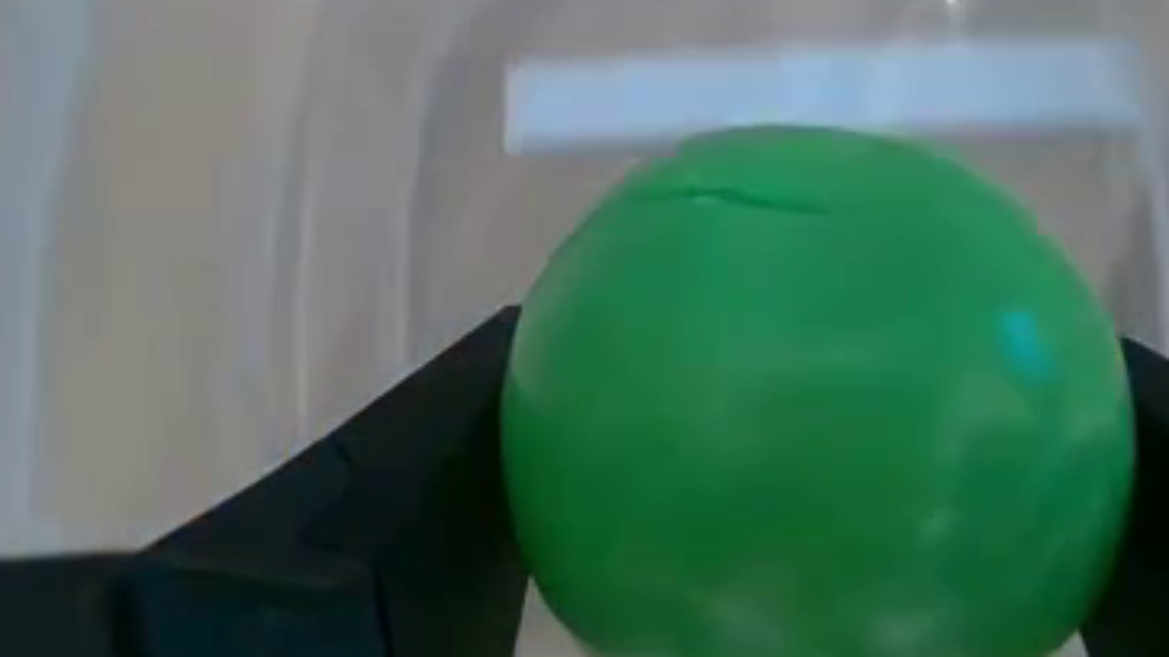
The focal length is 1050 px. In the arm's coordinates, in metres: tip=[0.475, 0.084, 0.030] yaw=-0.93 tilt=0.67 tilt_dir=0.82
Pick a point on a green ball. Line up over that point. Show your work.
Green ball: at (813, 436)
Spot straight below the gripper: (795, 353)
Offset right in the picture ≈ 0.002 m
Offset up in the picture ≈ -0.010 m
Picture right, in the arm's axes = (cos(yaw), sin(yaw)) = (cos(-0.93), sin(-0.93)) = (0.598, -0.802)
Picture up, in the arm's axes = (-sin(yaw), cos(yaw)) = (0.802, 0.598)
Move = offset right × picture right + offset up × picture up = 0.002 × (0.598, -0.802) + (-0.010) × (0.802, 0.598) = (-0.007, -0.008) m
Goal = tip + move = (0.475, 0.084) + (-0.007, -0.008) = (0.468, 0.076) m
Distance to move = √((-0.007)² + (-0.008)²) = 0.011 m
Lined up to begin with (within 0.02 m)? 0.011 < 0.02, so yes
